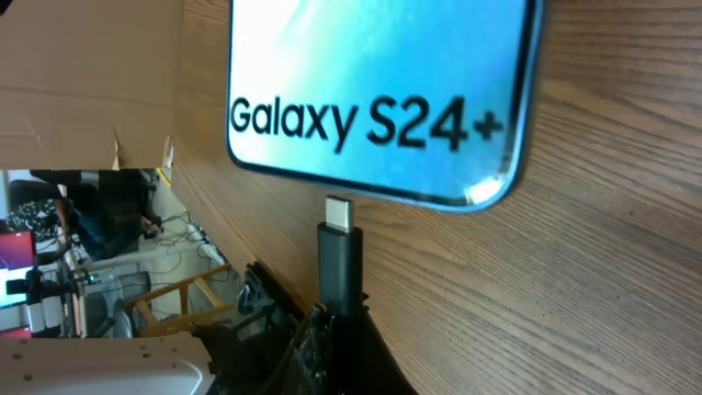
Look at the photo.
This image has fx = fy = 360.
Operator: Looking at this photo, what's the depth of the charger at column 341, row 263 in m? Number only.
Robot: 0.09
Operator: is the spot at pixel column 38, row 209 behind the spot at pixel column 203, row 44 depth-wise
(Y/N)
Robot: Y.
Operator: Determine the distance from the spot at pixel column 38, row 229 to the charger at column 341, row 263. Give it in m. Number only.
Robot: 3.04
